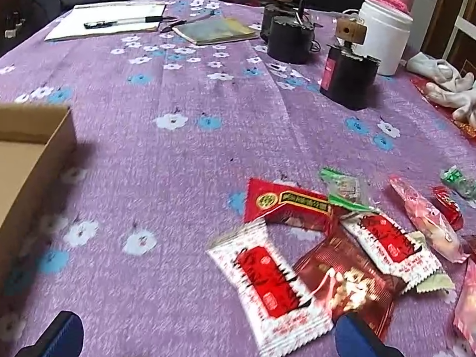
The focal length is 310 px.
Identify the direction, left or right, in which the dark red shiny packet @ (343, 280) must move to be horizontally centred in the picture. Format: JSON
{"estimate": "left"}
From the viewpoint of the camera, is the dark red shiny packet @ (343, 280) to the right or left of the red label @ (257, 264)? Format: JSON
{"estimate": "right"}
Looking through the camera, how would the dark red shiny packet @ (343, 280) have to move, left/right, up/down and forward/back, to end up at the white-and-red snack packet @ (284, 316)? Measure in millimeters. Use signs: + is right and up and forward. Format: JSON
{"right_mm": -33, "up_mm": -15, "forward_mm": -7}
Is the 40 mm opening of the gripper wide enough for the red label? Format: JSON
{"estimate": true}
